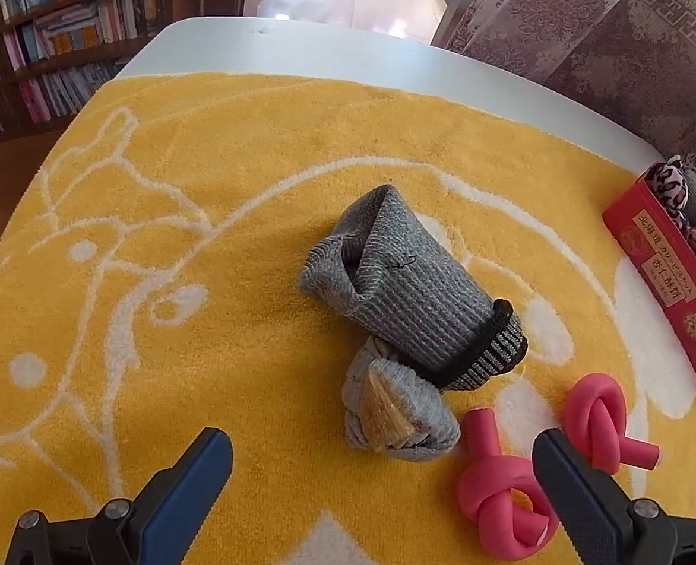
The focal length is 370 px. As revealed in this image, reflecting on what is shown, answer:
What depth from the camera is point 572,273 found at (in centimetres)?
23.1

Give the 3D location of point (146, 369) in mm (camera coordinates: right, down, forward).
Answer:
(-95, 38, 149)

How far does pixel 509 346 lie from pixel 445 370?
2.7 cm

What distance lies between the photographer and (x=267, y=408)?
0.500 ft

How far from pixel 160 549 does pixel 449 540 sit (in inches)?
5.21

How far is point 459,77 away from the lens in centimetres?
35.1

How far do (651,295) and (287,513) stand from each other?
0.33 m

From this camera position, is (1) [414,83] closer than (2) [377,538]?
No

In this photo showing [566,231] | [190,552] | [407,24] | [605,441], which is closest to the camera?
[190,552]

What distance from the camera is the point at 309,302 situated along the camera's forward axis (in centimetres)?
18.1

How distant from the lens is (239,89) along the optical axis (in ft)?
0.84

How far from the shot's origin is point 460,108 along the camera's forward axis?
0.30 meters

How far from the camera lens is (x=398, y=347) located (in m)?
0.14

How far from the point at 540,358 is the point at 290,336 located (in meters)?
0.14

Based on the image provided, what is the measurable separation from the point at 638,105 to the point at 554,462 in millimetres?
623

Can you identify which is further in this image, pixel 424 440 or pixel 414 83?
pixel 414 83

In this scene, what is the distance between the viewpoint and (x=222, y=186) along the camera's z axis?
0.21 m

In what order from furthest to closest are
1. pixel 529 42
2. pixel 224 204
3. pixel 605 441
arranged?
1. pixel 529 42
2. pixel 224 204
3. pixel 605 441

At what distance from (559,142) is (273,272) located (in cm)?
32.9

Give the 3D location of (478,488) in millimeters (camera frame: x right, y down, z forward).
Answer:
(54, 86, 129)

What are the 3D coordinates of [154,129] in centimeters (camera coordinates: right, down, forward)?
(-14.1, -11.4, 22.3)

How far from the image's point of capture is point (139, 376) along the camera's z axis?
0.482ft

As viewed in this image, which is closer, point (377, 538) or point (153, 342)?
point (377, 538)
